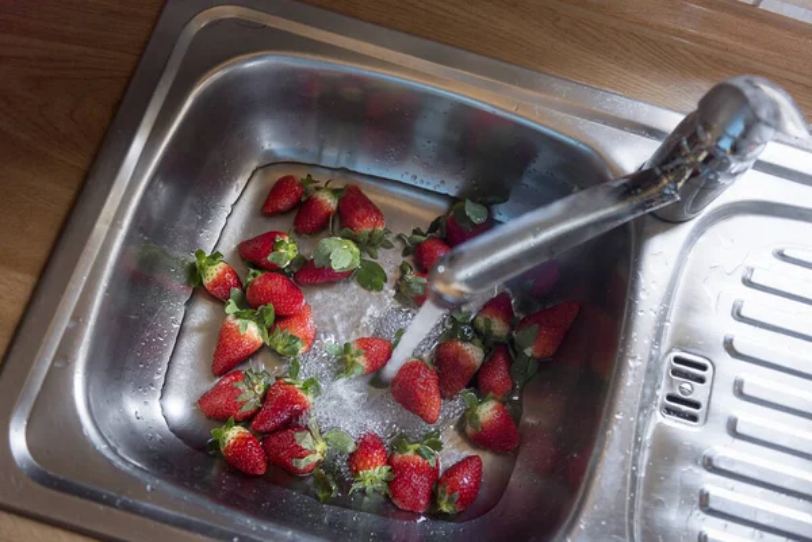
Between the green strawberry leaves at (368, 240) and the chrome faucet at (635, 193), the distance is 8.7 inches.
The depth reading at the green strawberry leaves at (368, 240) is 30.8 inches.
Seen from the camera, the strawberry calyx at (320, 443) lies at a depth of 28.3 inches.
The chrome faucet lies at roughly 24.9 inches from the camera.
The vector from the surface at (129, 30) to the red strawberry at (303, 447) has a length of 11.4 inches.
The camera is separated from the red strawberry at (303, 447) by 28.0 inches.
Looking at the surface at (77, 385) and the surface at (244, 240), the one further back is the surface at (244, 240).
